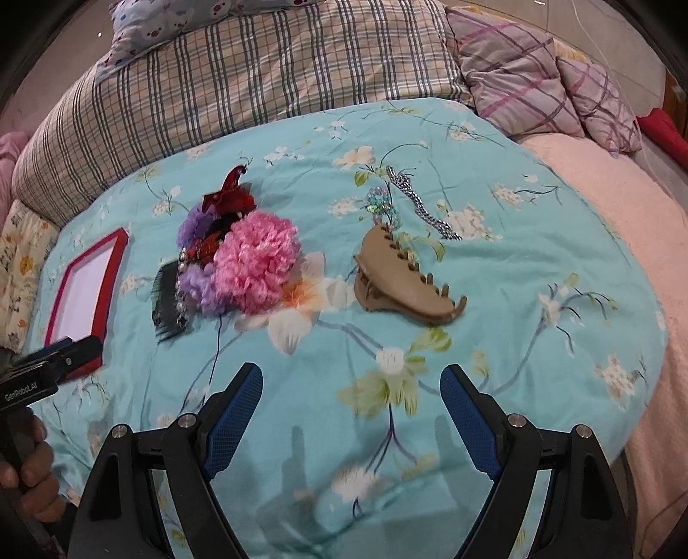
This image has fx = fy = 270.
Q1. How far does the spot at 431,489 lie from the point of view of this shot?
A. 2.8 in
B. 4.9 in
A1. B

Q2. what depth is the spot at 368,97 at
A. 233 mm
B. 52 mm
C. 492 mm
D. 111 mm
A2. C

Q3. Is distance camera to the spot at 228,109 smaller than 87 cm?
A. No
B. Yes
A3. B

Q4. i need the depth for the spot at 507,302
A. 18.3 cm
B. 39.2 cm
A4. A

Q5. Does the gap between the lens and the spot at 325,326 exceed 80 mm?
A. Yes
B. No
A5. A

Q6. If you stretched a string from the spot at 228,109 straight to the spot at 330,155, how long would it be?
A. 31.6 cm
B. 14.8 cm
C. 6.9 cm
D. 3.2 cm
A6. A

